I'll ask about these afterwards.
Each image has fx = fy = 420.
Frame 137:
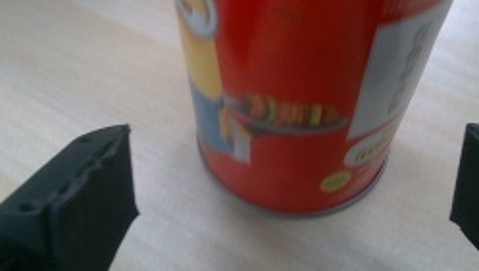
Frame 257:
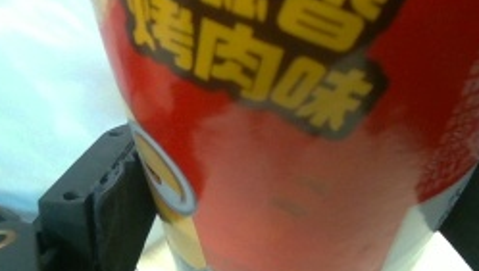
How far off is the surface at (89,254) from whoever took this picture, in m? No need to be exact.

Roughly 0.07 m.

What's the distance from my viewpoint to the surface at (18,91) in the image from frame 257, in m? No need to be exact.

Close to 0.19 m.

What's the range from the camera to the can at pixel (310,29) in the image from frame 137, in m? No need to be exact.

It's 0.08 m away.

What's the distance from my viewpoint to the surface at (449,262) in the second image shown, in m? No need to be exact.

Depth: 0.32 m.

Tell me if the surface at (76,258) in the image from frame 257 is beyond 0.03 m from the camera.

Yes

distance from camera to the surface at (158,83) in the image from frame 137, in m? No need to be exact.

About 0.17 m.

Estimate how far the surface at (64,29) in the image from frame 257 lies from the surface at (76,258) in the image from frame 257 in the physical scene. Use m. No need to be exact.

My estimate is 0.13 m.

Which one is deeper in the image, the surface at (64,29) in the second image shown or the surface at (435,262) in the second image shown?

The surface at (435,262) in the second image shown is the more distant one.

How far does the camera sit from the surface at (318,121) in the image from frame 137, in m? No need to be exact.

The depth is 0.10 m.

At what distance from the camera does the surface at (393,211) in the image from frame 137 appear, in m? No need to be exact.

0.14 m from the camera.

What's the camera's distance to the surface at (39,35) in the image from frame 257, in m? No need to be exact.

Roughly 0.17 m from the viewpoint.

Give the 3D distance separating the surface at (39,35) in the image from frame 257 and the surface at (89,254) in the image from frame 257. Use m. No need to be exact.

Around 0.13 m, point to point.

